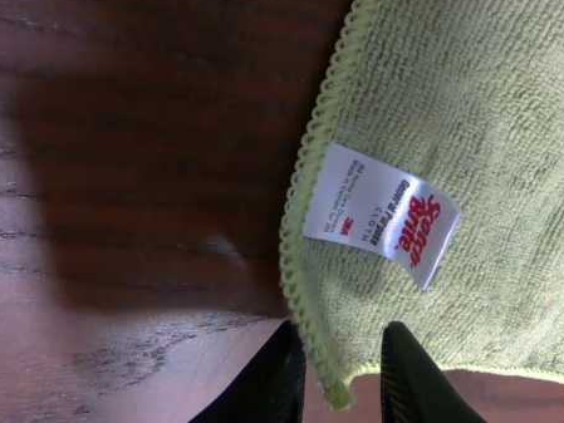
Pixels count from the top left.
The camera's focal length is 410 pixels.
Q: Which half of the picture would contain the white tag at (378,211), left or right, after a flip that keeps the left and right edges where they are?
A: Right.
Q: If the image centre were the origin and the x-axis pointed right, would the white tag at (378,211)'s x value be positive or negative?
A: Positive.
